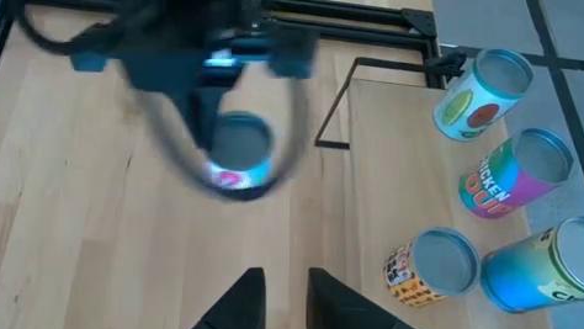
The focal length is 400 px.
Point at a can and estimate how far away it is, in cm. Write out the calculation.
Position in the image: (489, 90)
Opposite edges: (461, 77), (505, 112)
Size in the image = sqrt((505 - 461)^2 + (112 - 77)^2) = 56 px
Real size ≈ 6.0 cm
Depth = focal length * real size / size in the image = 400 * 6.0 / 56 = 42.9 cm
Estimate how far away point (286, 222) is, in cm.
57.5
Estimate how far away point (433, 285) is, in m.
0.343
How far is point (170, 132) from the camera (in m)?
0.612
